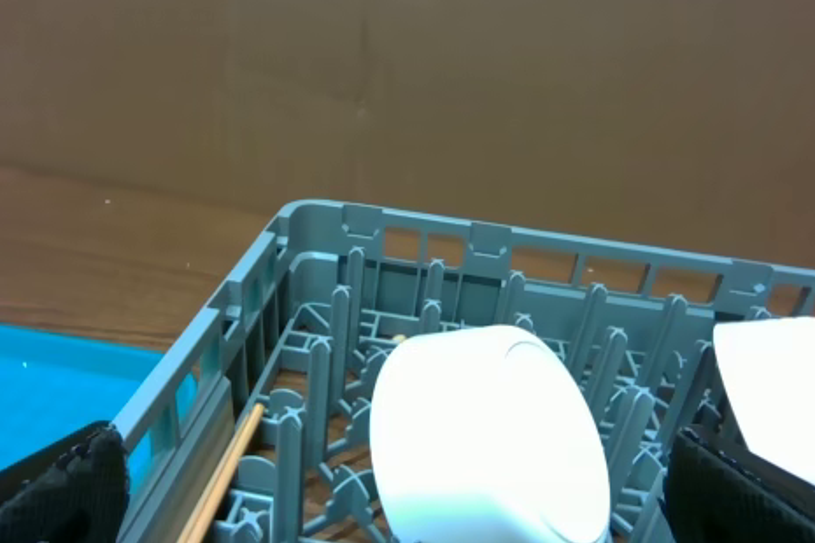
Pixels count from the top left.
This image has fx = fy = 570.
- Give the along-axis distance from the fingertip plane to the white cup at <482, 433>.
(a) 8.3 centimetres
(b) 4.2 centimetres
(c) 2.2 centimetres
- a
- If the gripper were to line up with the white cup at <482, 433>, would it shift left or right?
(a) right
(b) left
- a
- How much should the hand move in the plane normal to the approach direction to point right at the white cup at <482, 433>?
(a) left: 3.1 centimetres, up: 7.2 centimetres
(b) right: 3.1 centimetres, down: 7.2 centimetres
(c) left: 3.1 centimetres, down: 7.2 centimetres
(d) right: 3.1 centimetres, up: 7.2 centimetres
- b
